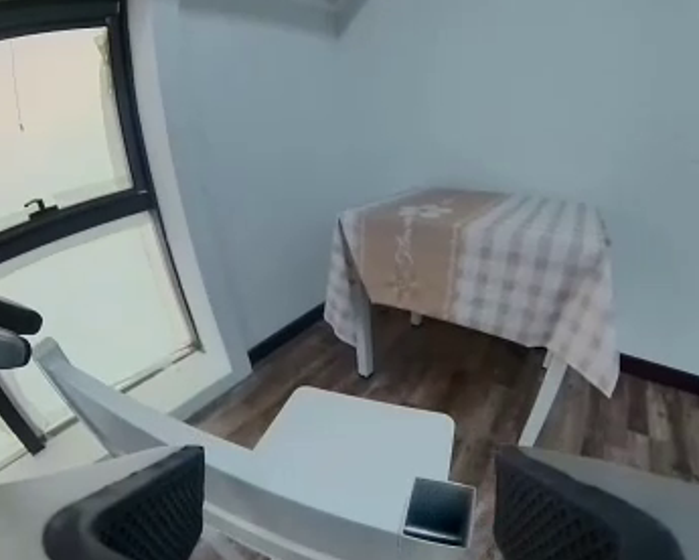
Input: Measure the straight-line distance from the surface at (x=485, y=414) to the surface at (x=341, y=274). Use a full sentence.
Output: From the surface at (x=485, y=414) to the surface at (x=341, y=274) it is 78.3 cm.
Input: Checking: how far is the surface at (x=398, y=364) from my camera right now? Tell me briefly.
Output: The scene depth at the surface at (x=398, y=364) is 140.6 cm.
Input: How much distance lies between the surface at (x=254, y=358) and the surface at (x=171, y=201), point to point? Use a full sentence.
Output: The straight-line distance between the surface at (x=254, y=358) and the surface at (x=171, y=201) is 81.0 cm.
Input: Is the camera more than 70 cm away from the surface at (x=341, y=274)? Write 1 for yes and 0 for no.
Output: 1
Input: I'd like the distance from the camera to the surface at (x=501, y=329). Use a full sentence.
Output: The image puts the surface at (x=501, y=329) at a depth of 80.4 cm.
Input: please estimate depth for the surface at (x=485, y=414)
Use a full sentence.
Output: In camera coordinates, the surface at (x=485, y=414) has a depth of 108.5 cm.
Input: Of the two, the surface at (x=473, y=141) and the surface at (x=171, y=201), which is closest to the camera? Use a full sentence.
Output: Measured from the camera, the closer of the surface at (x=473, y=141) and the surface at (x=171, y=201) is the surface at (x=171, y=201).
